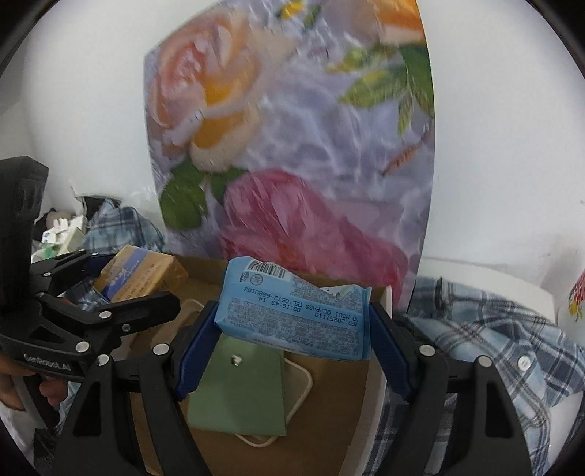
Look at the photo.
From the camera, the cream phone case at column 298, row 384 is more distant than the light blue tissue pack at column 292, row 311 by 4.3 cm.
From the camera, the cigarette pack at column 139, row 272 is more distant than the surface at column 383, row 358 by 4.8 cm.
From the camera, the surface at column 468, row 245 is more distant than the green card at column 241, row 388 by 5.9 cm.
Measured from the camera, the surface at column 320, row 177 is 14.8 cm away.
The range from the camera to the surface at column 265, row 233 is 19.2 cm.
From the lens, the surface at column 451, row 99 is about 11.7 cm away.
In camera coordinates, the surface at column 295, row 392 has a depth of 13.2 cm.
